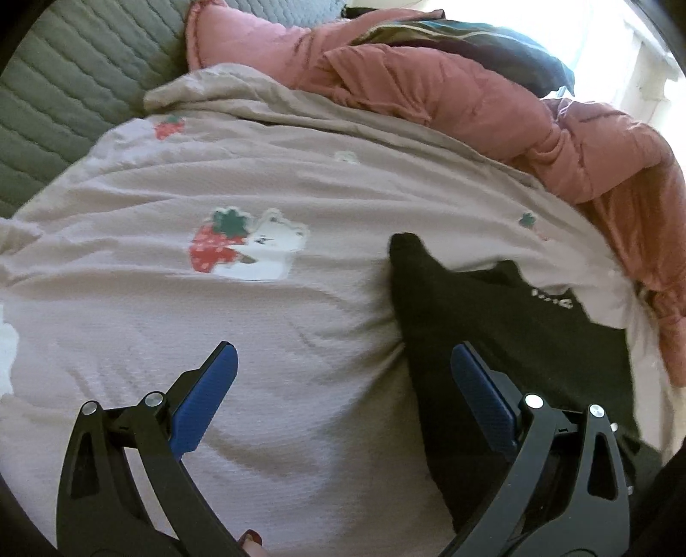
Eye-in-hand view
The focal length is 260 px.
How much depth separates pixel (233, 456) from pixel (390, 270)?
11.6 cm
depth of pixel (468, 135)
37.0 cm
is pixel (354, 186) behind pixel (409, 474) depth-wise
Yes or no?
Yes
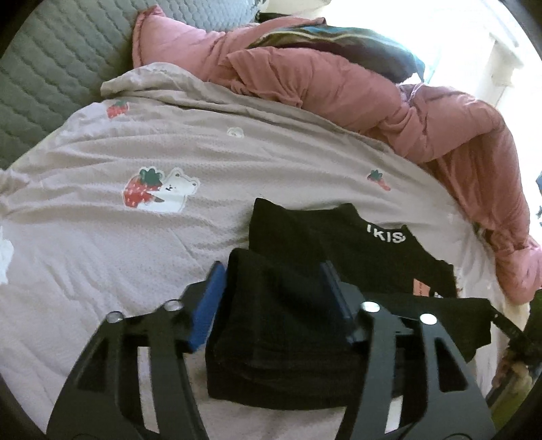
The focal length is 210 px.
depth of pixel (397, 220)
33.3 cm
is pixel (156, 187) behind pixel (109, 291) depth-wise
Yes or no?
Yes
